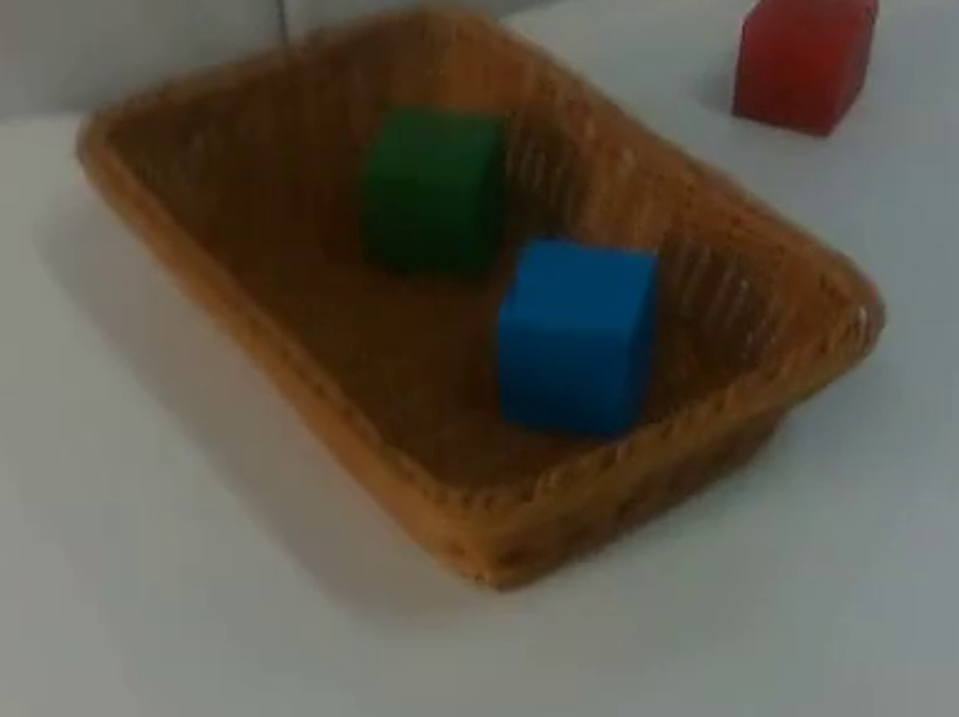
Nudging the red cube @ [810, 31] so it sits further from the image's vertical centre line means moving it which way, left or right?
right
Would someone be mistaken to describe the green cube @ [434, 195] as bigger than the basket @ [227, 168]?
yes
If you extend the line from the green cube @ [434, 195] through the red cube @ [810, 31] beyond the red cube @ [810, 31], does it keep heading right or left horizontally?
right
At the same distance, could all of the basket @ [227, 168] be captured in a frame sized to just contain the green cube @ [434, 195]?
no
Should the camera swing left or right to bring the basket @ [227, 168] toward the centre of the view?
left
